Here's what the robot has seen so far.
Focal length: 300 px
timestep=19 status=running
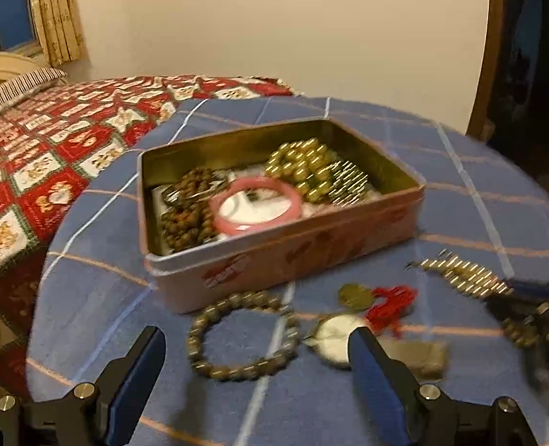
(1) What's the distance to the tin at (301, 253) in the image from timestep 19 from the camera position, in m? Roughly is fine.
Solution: ~0.18m
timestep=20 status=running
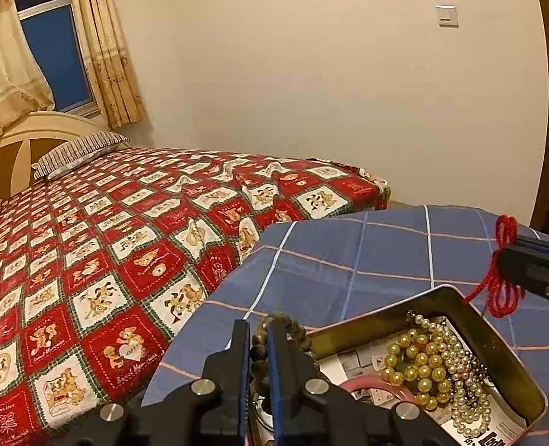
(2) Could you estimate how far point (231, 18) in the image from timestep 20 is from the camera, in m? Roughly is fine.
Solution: ~1.53m
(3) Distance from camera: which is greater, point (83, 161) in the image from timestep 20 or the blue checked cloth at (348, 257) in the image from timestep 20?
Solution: point (83, 161) in the image from timestep 20
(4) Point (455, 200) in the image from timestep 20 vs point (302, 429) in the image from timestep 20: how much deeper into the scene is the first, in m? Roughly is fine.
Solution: ~1.14m
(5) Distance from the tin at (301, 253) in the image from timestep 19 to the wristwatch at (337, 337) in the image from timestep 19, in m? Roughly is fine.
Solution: ~0.06m
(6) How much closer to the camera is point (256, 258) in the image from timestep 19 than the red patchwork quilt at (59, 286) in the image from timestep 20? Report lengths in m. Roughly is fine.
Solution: 0.20m
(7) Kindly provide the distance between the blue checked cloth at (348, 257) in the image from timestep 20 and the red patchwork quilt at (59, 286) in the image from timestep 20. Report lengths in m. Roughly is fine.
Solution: ~0.43m
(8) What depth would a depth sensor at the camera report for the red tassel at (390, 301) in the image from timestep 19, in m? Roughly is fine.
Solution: ~0.17m
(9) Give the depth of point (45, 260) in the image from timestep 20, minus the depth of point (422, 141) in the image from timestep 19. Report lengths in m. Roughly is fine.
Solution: 0.11m
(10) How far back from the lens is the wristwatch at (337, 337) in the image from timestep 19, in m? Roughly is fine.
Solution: ~0.14m
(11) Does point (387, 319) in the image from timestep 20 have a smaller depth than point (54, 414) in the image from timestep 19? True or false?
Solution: false
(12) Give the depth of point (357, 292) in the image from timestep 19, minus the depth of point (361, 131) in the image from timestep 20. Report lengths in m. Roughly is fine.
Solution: -1.22m
